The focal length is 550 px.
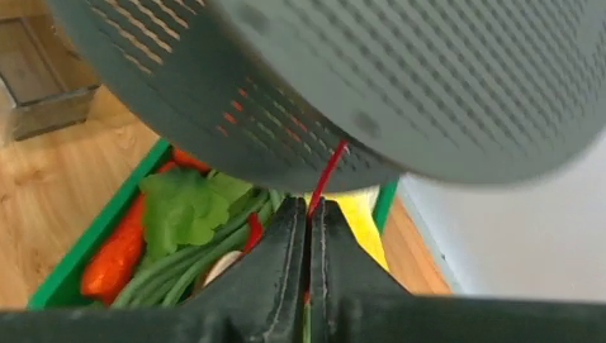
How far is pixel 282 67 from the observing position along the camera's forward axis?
0.094 metres

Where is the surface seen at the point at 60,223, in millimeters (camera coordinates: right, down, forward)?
(-221, 47, 499)

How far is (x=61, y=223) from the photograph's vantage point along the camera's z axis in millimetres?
499

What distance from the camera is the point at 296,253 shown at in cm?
10.4

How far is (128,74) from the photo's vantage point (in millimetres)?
143

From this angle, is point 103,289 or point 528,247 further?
point 528,247

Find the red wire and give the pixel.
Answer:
(326, 175)

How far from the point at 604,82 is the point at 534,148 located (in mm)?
43

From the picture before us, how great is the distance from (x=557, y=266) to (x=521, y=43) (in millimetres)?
530

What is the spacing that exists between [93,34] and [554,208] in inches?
22.02

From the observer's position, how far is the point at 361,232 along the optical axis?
1.691ft

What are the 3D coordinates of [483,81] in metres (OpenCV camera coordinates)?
(0.042, -0.021, 0.125)

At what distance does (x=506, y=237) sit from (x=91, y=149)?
47.2 centimetres

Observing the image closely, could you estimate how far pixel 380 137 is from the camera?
10.8 centimetres

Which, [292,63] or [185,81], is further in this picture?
[185,81]

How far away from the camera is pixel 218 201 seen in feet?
1.620

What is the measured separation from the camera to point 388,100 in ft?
0.356

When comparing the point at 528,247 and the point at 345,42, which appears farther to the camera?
the point at 528,247
